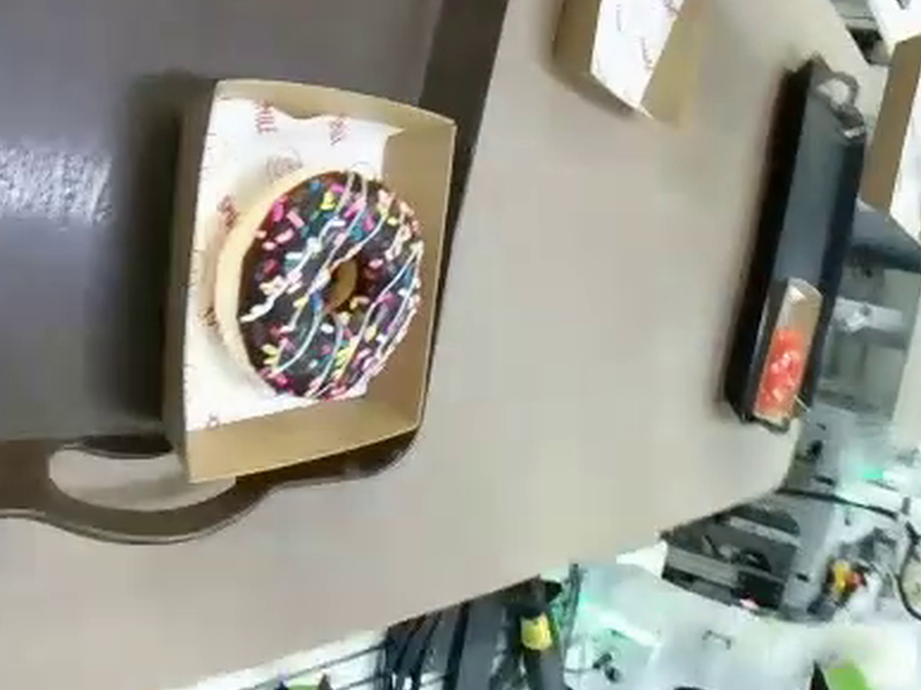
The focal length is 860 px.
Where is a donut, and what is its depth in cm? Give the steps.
Position in the image: (327, 281)
Edge pixels: (309, 398), (339, 172)
Apparent span = √((339 − 309)² + (398 − 172)²) = 228 px
Real span ≈ 8.9 cm
Distance = focal length × real span / apparent span = 860 × 8.9 / 228 = 33.6 cm
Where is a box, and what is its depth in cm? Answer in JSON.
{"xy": [227, 431], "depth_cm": 31.0}
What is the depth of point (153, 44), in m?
0.264
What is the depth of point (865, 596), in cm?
289.3
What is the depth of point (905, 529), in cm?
290.5
